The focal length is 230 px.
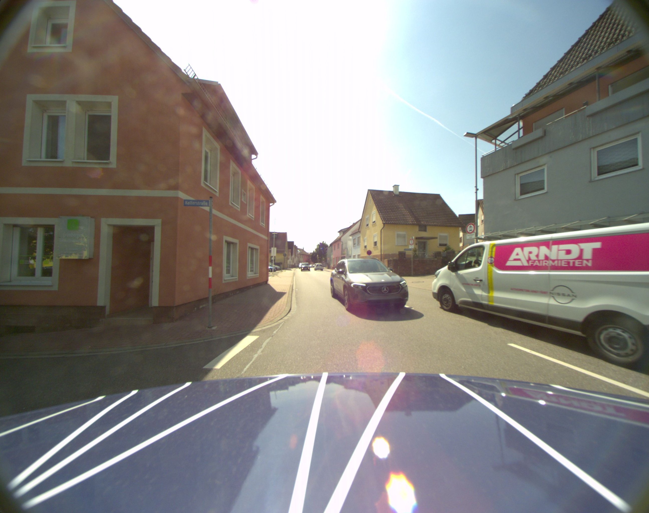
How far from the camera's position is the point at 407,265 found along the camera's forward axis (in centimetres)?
2032

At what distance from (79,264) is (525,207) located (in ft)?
51.8

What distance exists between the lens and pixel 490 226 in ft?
39.4

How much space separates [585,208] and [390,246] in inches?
591

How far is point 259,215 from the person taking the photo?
13620 mm

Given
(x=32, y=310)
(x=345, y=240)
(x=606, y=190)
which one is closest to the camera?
(x=32, y=310)

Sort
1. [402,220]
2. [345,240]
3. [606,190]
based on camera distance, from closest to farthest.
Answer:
[606,190] → [402,220] → [345,240]

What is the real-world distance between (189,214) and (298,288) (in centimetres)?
924

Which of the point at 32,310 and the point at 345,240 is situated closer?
the point at 32,310

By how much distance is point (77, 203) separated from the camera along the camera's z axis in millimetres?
4894

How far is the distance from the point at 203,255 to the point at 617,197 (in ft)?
45.8

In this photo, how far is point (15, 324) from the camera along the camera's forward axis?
4.87 meters

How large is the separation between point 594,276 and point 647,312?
0.65 meters

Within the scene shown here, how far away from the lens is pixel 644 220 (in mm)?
7306

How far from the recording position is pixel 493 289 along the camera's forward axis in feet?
16.3

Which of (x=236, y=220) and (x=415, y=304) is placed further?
(x=236, y=220)

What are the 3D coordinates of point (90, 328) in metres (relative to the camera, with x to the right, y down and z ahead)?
(-5.37, 1.58, 5.19)

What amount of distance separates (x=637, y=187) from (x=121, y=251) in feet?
51.7

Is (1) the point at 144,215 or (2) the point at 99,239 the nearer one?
(1) the point at 144,215

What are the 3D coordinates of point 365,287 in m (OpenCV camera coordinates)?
(1.24, 0.88, 7.12)

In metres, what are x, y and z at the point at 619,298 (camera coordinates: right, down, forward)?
(3.94, 0.53, 3.06)

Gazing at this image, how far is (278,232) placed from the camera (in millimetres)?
56075

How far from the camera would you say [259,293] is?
1113 cm
